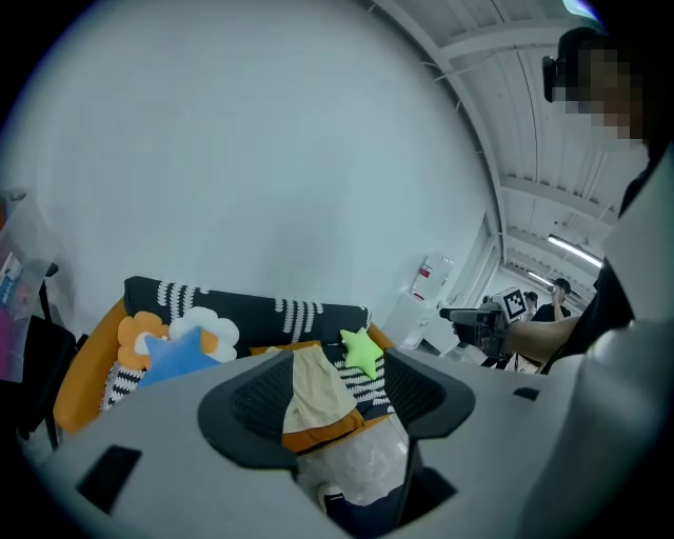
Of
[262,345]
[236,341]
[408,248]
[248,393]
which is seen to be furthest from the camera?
[408,248]

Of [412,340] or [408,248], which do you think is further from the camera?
[412,340]

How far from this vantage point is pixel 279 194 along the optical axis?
727mm

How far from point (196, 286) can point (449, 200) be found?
2.31 metres

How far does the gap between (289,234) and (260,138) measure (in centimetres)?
50.4

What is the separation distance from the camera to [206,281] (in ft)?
2.26

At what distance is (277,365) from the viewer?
7.4cm

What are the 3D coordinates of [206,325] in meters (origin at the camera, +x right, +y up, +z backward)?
(-0.637, -0.269, -0.615)

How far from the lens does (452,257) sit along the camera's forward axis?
6.543ft

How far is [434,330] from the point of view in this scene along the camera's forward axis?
2323 mm

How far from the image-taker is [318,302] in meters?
1.10

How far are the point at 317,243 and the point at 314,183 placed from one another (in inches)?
13.41

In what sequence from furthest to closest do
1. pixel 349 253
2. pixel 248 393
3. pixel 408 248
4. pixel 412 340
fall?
pixel 412 340 → pixel 408 248 → pixel 349 253 → pixel 248 393

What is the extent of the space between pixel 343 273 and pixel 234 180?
85.1 cm

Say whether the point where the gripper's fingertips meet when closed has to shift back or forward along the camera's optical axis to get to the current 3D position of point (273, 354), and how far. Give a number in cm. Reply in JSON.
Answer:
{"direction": "back", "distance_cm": 2.7}

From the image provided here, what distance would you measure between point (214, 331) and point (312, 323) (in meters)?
0.59

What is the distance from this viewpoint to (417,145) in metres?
1.01

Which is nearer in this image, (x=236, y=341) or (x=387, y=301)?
(x=236, y=341)

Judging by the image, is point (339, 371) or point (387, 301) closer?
point (339, 371)

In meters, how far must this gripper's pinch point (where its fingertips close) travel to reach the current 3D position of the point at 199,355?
0.78

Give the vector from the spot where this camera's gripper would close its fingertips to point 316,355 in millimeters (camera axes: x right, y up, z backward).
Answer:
(-131, -410, -689)

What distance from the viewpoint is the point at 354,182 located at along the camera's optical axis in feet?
2.94

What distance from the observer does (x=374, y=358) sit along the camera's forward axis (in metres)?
1.04

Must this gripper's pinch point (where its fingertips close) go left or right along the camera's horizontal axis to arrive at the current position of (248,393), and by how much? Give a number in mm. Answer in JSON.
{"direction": "left", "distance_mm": 47}

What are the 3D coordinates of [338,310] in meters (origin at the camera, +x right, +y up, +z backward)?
(-0.004, -0.297, -1.163)

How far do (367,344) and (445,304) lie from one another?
2012 millimetres

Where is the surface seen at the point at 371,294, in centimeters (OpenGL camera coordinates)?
(27.8, -20.8, -135.1)
